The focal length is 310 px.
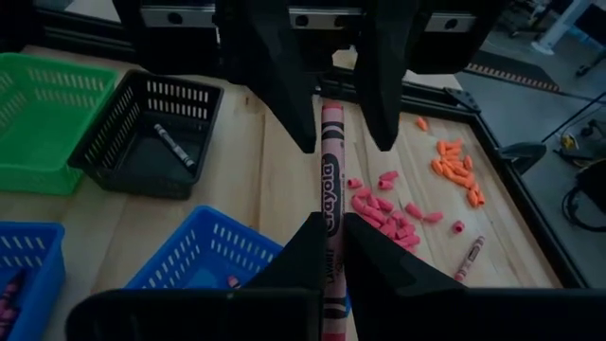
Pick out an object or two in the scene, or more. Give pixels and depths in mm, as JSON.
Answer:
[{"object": "red crayon", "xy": [330, 170], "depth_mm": 106}]

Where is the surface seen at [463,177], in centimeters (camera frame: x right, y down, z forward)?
(23.8, 0.8, 46.5)

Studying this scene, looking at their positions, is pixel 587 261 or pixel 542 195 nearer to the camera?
pixel 587 261

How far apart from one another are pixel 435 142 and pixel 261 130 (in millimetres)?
292

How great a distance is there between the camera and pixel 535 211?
1.443 feet

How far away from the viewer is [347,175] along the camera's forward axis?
16.40 inches

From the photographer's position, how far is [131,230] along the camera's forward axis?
0.296m

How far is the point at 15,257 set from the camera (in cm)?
24.0

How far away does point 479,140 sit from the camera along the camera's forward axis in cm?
55.2

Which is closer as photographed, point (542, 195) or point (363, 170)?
point (363, 170)

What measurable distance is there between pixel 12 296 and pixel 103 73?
236mm

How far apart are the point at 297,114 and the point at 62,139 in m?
0.356

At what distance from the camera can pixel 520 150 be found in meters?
0.505

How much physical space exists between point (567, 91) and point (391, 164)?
3.710 m

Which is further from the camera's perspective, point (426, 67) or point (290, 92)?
point (426, 67)

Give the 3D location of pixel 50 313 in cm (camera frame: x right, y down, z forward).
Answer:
(-19.9, 10.9, 23.7)

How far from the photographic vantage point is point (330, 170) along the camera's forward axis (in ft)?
0.347

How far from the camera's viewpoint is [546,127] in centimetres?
251.5
